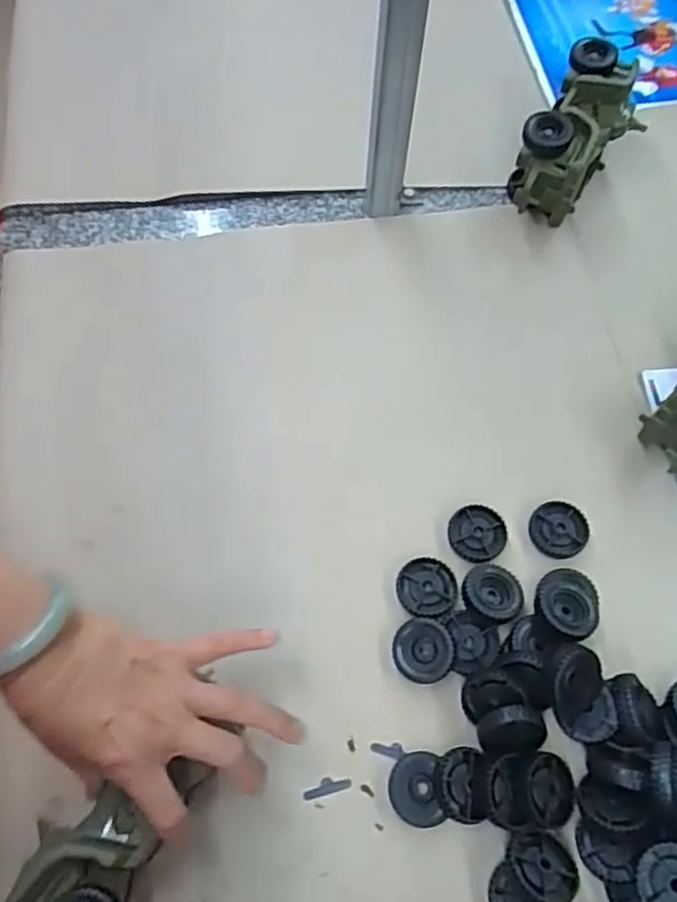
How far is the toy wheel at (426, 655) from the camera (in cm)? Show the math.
Opposite edges: (422, 618), (422, 684)
Real span ≈ 4.7 cm
Span in the image = 684 - 618 = 66 px
Focal length ≈ 690 px
Distance from the camera = focal length · real span / span in the image = 690 · 4.7 / 66 = 49.1 cm
